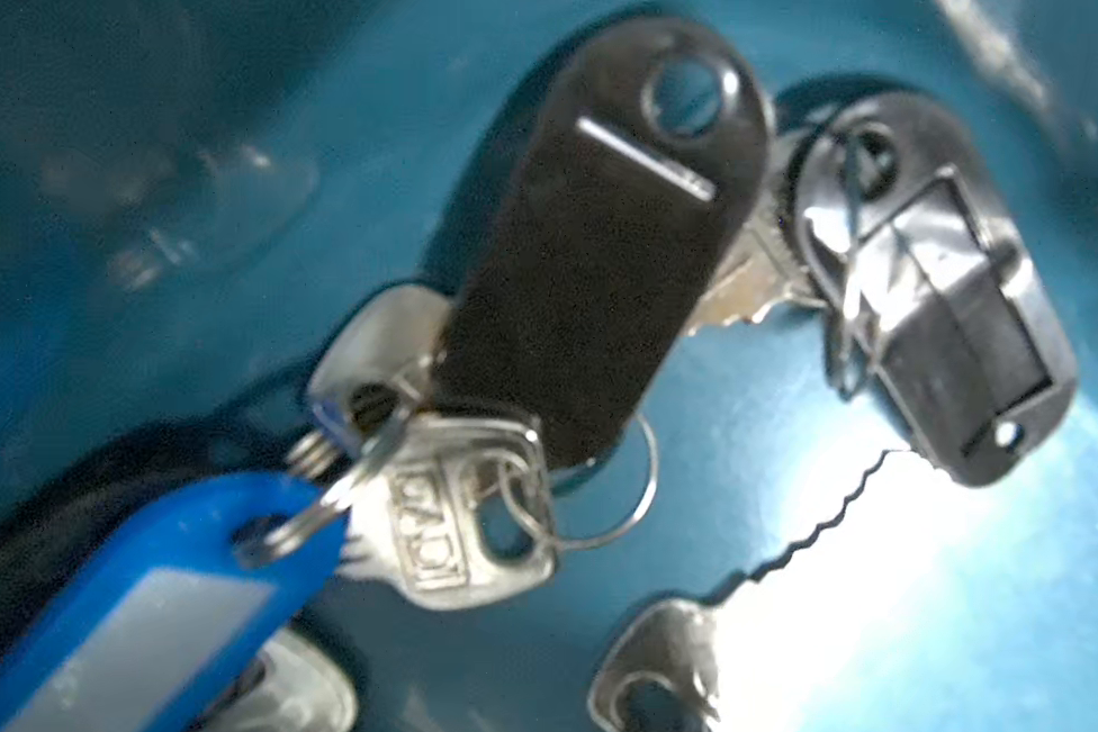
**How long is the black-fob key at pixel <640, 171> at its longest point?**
4.0 cm

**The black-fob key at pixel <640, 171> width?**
2.2 cm

